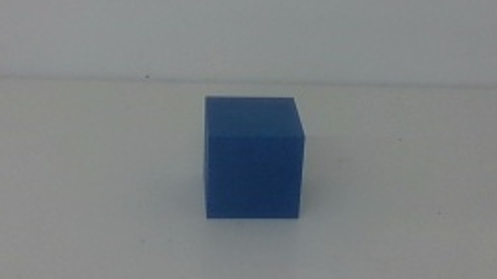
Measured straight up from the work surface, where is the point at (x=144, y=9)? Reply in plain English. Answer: The point at (x=144, y=9) is 5.8 centimetres above the work surface.
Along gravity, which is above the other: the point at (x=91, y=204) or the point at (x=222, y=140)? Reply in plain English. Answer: Of the point at (x=91, y=204) and the point at (x=222, y=140), the point at (x=222, y=140) is higher.
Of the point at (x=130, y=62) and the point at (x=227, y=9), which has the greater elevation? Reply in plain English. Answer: Of the point at (x=130, y=62) and the point at (x=227, y=9), the point at (x=227, y=9) is higher.
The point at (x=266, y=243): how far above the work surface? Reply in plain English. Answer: The point at (x=266, y=243) is 0.0 centimetres above the work surface.
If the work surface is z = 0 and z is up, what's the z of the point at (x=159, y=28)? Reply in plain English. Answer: Measured up from the work surface, the point at (x=159, y=28) is at 4.4 centimetres.
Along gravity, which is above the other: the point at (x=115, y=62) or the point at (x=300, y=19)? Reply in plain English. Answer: Of the point at (x=115, y=62) and the point at (x=300, y=19), the point at (x=300, y=19) is higher.
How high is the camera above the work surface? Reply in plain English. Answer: The camera is 26.2 centimetres above the work surface.
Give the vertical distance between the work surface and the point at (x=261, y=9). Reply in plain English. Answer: Relative to the work surface, the height of the point at (x=261, y=9) is 5.9 centimetres.
